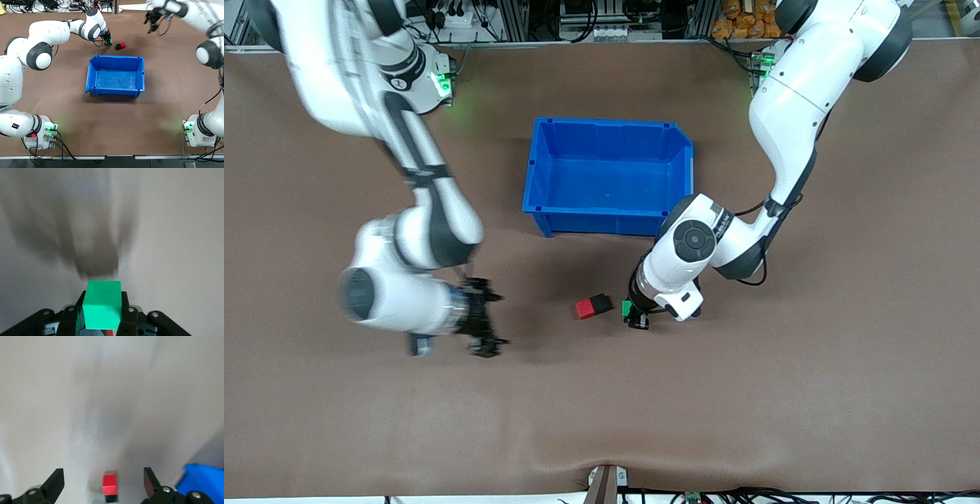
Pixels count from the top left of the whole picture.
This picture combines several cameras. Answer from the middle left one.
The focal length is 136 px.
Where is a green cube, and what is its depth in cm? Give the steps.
Location: (102, 303)
Endpoints: (102, 280), (102, 329)
Apparent size = 329 - 280 = 49 px
Physical size ≈ 4.6 cm
Depth = focal length * physical size / apparent size = 136 * 4.6 / 49 = 12.8 cm
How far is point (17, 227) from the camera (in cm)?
14.6
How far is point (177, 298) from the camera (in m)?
0.216
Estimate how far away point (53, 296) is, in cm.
19.1
